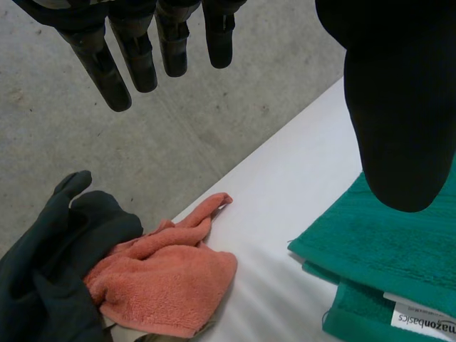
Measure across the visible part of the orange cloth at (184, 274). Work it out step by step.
True size ~ 15.6 cm
Edge pixels: (106, 316), (228, 252)
Size in the image = sqrt((228 - 106)**2 + (316 - 252)**2) = 138 px
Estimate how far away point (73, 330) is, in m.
0.229
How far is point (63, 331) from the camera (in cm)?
23.1
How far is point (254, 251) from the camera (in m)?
0.356
